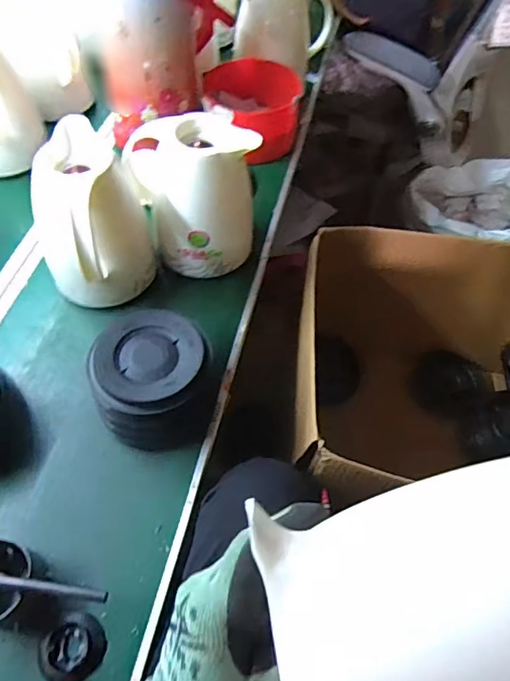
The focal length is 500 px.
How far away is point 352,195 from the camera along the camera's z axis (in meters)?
1.743

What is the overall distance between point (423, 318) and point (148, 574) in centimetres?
78.2

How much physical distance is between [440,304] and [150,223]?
25.20 inches

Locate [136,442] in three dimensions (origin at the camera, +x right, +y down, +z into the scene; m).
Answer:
(-0.135, 0.116, 0.571)

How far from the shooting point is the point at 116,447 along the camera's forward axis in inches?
22.45

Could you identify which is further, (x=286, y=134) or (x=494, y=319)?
(x=494, y=319)

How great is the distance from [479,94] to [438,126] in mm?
239

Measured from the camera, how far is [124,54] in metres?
0.743

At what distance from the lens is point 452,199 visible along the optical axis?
4.971 ft

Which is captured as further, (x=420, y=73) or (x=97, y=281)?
(x=420, y=73)

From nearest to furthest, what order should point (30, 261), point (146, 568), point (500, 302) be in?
point (146, 568) → point (30, 261) → point (500, 302)

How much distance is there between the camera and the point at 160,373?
1.804 feet

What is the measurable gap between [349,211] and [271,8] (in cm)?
94.5

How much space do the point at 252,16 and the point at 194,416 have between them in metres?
0.745

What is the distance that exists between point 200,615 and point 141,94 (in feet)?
2.534

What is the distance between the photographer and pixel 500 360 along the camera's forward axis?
105.4 cm

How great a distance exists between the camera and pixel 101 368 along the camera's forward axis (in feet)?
1.785

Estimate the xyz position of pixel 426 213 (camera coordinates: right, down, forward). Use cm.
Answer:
(44.9, -33.3, 131.0)

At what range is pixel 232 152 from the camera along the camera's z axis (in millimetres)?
614

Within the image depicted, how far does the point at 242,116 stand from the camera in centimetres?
84.4

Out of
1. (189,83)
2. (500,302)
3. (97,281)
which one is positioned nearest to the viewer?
(97,281)

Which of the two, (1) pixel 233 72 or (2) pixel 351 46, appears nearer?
(1) pixel 233 72

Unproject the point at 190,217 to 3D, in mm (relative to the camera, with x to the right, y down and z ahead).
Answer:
(-84, -157, 642)
